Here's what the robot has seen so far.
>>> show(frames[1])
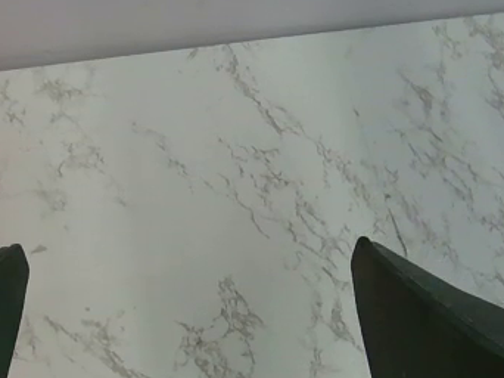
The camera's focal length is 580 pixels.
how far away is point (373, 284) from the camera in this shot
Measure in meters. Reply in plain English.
Its depth is about 0.138 m.
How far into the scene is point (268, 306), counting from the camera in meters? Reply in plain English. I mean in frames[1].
0.460 m, roughly.
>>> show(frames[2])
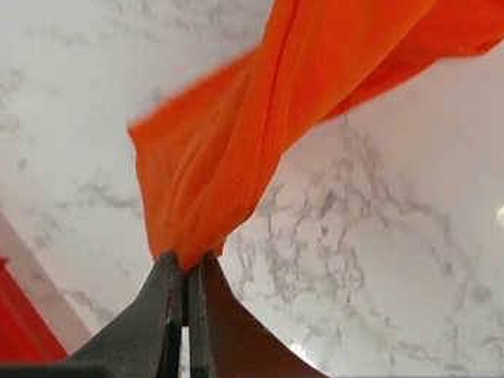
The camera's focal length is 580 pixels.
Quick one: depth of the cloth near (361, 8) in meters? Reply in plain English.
I'd say 0.157 m.
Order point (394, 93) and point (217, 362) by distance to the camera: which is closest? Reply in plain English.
The closer one is point (217, 362).
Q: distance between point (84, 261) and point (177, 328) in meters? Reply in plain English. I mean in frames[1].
It comes to 0.090 m.
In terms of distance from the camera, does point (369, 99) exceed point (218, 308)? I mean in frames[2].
Yes
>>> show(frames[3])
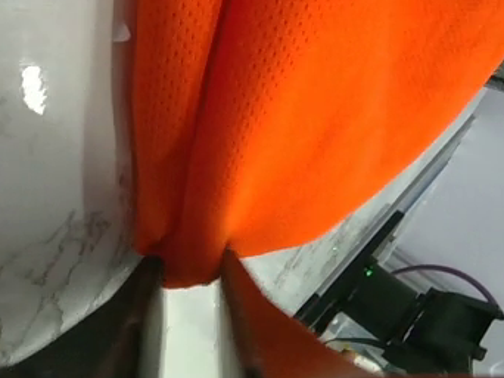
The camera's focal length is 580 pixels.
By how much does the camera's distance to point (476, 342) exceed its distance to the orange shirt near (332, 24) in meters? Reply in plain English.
I'd say 0.420 m.
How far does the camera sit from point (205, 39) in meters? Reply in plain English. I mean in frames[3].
Depth: 0.097 m.
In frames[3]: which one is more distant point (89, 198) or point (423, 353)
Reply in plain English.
Point (423, 353) lies farther out.
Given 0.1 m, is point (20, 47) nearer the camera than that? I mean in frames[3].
Yes
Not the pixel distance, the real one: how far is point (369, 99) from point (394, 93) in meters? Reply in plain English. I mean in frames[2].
The distance is about 0.021 m.
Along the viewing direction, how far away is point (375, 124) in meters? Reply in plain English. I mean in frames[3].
That's 0.169 m.
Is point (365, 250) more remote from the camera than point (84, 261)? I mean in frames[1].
No
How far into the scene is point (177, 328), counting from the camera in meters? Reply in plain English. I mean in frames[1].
Close to 0.441 m.
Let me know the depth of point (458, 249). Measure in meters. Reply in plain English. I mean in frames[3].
Somewhere near 0.895 m.
